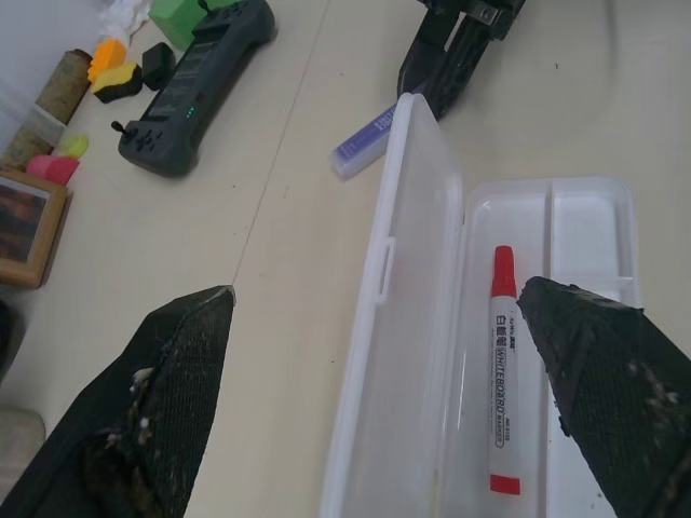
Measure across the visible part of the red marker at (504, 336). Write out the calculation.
True size ≈ 12.7 cm
Opposite edges: (504, 246), (504, 492)
Apparent size = 492 - 246 = 246 px
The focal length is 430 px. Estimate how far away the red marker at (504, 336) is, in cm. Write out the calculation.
Depth = focal length × true size / apparent size = 430 × 12.7 / 246 = 22.2 cm
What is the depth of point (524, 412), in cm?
21.8
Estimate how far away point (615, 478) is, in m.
0.069
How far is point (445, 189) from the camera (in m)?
0.246
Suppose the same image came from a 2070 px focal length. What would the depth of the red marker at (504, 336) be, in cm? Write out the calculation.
Depth = focal length × true size / apparent size = 2070 × 12.7 / 246 = 106.9 cm
